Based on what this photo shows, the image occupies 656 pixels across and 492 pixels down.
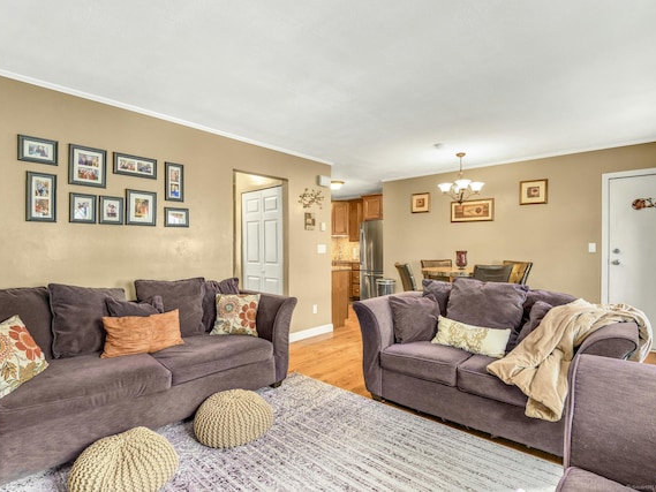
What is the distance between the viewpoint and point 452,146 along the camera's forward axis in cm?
448

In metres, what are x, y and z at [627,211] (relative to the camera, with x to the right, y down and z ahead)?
(3.57, -0.41, 4.38)

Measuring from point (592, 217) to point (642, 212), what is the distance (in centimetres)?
48

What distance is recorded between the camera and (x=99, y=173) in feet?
9.78

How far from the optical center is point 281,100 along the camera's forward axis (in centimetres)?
304

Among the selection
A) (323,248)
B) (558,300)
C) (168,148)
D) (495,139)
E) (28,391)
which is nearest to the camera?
(28,391)

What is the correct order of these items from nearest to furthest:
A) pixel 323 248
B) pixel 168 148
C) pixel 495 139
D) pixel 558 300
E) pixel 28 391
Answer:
1. pixel 28 391
2. pixel 558 300
3. pixel 168 148
4. pixel 495 139
5. pixel 323 248

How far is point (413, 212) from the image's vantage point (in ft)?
20.4

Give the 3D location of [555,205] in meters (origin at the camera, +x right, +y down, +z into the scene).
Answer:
(3.00, -0.53, 4.84)

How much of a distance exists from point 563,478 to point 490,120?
3194 millimetres

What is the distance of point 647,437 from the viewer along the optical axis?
45.8 inches

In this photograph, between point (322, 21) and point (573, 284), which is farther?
point (573, 284)

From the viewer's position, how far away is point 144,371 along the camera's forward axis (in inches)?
86.6

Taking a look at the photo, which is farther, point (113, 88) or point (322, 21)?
point (113, 88)

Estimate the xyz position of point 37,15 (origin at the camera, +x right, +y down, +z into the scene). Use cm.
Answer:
(-155, -123, 190)

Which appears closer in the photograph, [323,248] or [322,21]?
[322,21]

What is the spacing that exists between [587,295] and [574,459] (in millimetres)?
4155

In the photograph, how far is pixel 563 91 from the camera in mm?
2908

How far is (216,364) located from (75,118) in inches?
88.9

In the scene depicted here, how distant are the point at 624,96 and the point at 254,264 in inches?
173

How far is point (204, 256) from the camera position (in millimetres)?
3743

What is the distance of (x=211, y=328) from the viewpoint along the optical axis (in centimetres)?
316

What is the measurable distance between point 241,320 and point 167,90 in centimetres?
195
